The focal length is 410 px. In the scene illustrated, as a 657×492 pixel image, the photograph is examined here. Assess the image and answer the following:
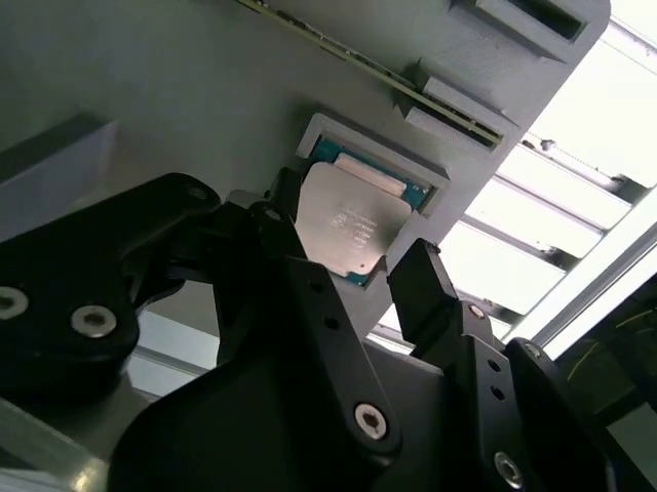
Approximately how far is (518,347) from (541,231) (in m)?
0.094

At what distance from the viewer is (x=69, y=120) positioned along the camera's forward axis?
0.151 metres

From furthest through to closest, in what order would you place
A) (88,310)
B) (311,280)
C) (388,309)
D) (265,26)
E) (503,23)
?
(388,309) > (265,26) > (503,23) > (311,280) > (88,310)

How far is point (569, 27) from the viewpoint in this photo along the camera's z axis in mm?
115

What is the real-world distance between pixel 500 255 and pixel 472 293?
0.025m

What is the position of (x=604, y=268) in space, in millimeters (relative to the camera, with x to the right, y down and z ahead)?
(132, 12, 191)

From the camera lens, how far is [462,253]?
19.0 cm

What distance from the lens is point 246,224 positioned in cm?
10.8

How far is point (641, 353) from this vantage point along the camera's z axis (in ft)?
4.289

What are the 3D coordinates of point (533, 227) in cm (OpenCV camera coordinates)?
(9.3, -0.8, 18.3)

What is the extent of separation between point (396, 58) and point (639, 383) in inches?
53.97

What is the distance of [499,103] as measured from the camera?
14.7 cm

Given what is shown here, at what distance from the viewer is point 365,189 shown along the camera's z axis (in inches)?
5.99

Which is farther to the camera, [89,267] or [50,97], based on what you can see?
[50,97]

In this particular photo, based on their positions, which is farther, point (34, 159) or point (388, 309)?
point (388, 309)

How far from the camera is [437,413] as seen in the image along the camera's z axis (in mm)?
79

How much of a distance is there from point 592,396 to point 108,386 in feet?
5.918

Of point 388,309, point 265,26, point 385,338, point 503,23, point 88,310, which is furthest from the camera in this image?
point 385,338

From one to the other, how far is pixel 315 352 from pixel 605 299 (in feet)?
0.630

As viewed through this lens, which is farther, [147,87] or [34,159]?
[147,87]

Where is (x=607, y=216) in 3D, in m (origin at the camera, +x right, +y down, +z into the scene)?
(0.124, -0.012, 0.178)

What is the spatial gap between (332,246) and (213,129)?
66 millimetres

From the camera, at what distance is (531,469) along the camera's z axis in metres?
0.067
